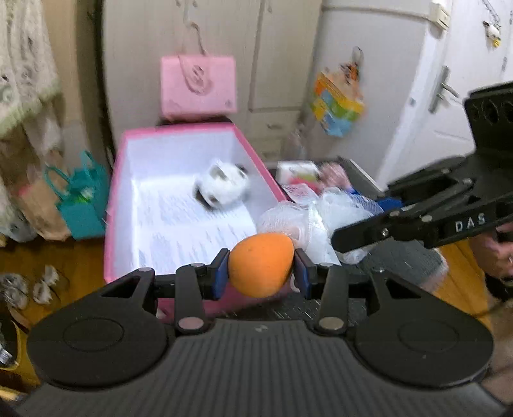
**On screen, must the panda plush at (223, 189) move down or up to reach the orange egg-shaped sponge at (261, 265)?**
down

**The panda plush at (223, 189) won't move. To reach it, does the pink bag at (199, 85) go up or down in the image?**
down

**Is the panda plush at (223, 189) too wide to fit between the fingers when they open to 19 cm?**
no

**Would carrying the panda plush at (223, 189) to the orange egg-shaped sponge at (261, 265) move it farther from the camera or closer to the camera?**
closer

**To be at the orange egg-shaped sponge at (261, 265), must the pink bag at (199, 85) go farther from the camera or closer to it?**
closer

